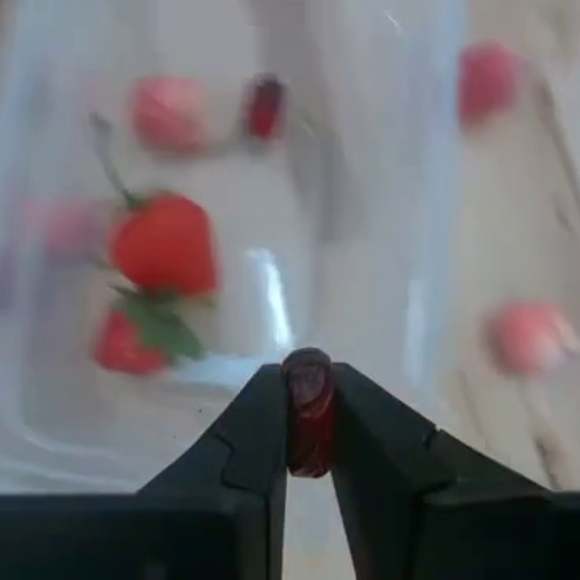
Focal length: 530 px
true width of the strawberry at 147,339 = 4.0 cm
